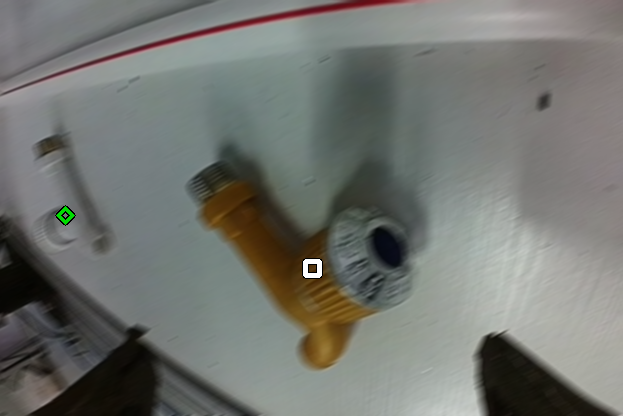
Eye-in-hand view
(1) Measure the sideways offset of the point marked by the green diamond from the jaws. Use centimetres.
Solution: Left 20.8 cm.
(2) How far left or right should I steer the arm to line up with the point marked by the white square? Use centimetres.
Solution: Left 0.3 cm.
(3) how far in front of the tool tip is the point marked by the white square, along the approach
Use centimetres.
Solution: 4.5 cm.
